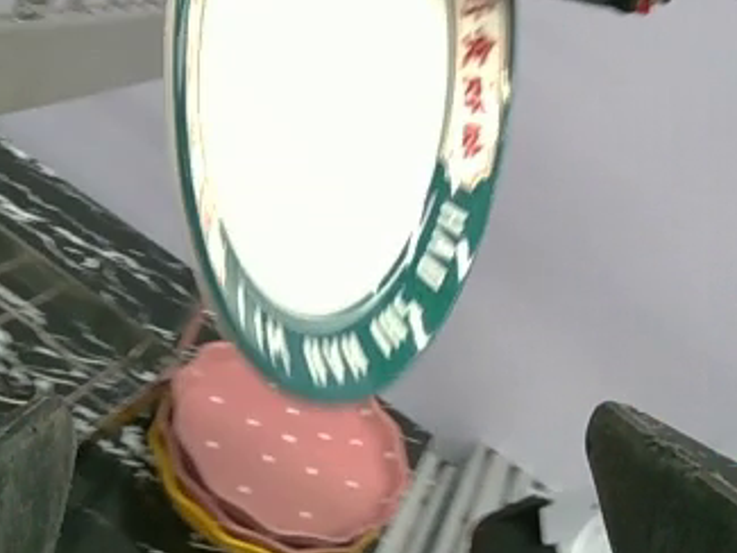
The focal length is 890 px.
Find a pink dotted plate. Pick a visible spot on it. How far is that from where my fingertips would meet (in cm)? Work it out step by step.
Where the fingertips would meet: at (336, 427), depth ≈ 14.9 cm
Pink dotted plate: at (316, 474), depth ≈ 68.1 cm
Forward = object depth − fingertip depth = 68.1 − 14.9 = 53.2 cm
Right of the fingertips ≈ -2.2 cm
Down from the fingertips ≈ 10.6 cm
Distance = √(forward² + right² + down²) = √(53.2² + (-2.2)² + 10.6²) = 54.3 cm
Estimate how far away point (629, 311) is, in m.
0.82
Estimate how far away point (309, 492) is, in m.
0.66
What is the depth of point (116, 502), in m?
0.62
